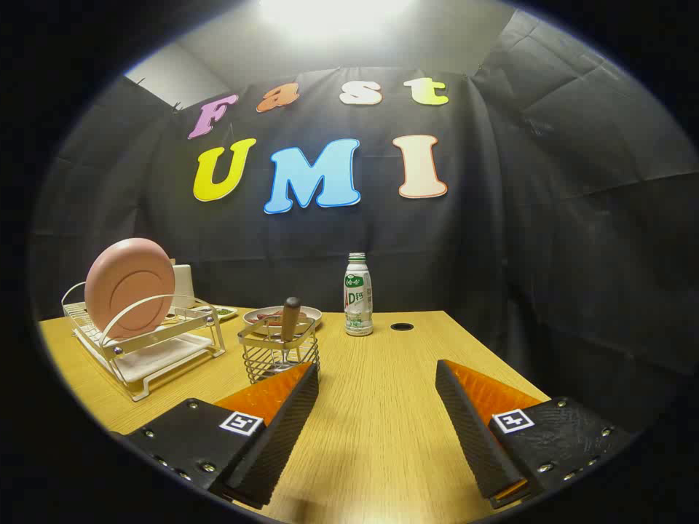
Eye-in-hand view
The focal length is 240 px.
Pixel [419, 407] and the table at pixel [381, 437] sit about 71 millimetres from each other.
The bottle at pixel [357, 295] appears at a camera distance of 489 millimetres.
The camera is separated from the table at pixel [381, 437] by 160 millimetres.
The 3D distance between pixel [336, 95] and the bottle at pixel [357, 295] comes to 1004 millimetres.
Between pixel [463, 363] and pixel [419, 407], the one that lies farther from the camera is pixel [463, 363].
